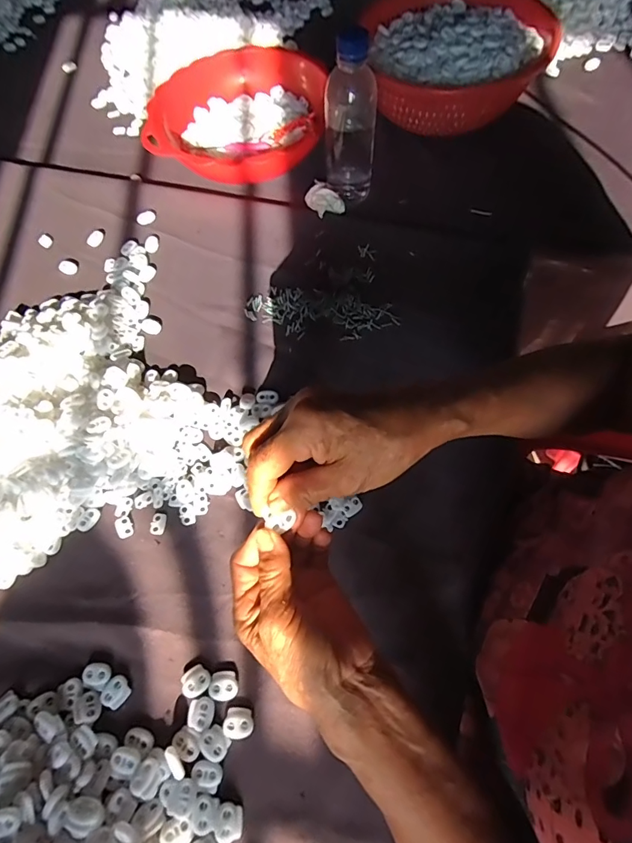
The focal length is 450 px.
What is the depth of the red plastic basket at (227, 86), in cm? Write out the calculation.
Endpoints: (141, 129), (323, 127)
Physical size ≈ 24.5 cm
Size in the image = √((323 − 141)² + (129 − 127)²) = 182 px
Distance from the camera = focal length × physical size / size in the image = 450 × 24.5 / 182 = 60.6 cm
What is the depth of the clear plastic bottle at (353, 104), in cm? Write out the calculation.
Endpoints: (351, 26), (350, 201)
Physical size ≈ 20.2 cm
Size in the image = √((351 − 350)² + (201 − 26)²) = 175 px
Distance from the camera = focal length × physical size / size in the image = 450 × 20.2 / 175 = 51.9 cm
